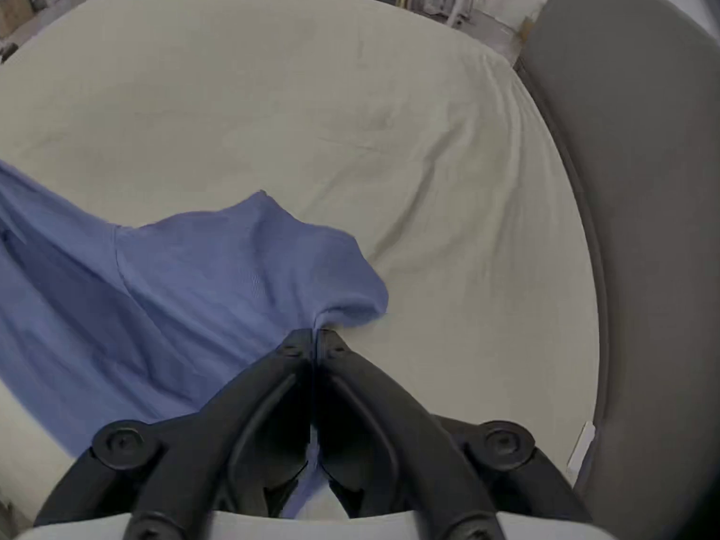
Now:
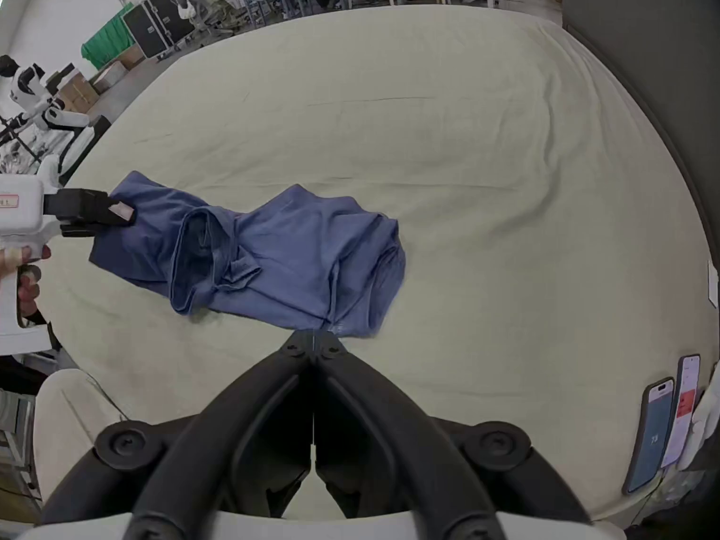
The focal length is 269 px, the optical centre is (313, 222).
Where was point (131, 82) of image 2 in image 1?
[65, 7]
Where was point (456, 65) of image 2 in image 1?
[322, 70]
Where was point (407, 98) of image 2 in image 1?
[216, 108]
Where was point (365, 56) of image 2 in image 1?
[222, 38]
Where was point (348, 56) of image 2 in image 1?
[204, 36]
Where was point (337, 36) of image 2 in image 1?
[222, 7]
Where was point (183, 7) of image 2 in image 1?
out of view
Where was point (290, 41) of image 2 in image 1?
[175, 4]
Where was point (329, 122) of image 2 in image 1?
[113, 129]
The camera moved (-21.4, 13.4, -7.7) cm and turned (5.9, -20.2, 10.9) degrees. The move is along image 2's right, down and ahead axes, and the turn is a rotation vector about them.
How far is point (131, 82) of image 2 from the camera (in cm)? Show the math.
In image 1: (65, 7)
Lens distortion: too large to triangulate
Estimated depth ≈ 418.1 cm
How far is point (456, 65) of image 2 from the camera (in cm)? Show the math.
In image 1: (322, 70)
Lens distortion: too large to triangulate
Estimated depth ≈ 50.0 cm
